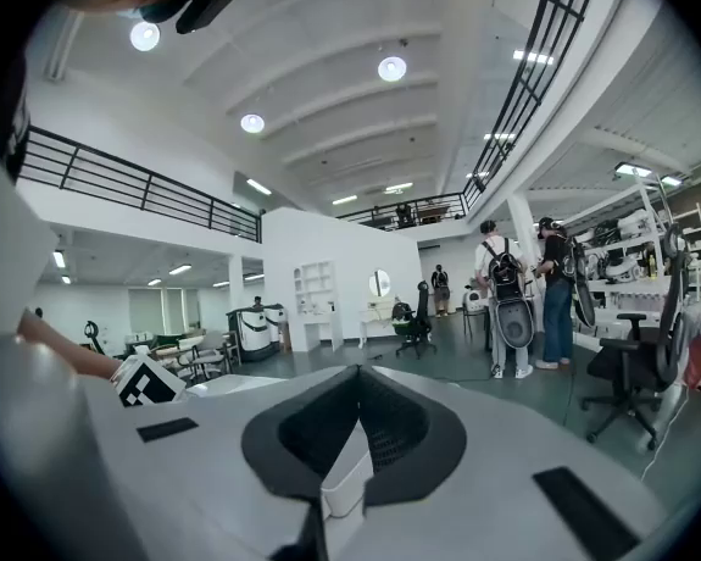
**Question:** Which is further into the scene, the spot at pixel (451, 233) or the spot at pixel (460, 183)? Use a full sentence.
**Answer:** When the spot at pixel (451, 233) and the spot at pixel (460, 183) are compared by camera distance, the farther is the spot at pixel (460, 183).

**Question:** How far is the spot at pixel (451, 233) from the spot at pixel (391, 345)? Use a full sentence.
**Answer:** From the spot at pixel (451, 233) to the spot at pixel (391, 345) it is 3.31 metres.

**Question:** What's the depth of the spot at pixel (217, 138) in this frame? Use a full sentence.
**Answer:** The spot at pixel (217, 138) sits 3.21 metres from the camera.

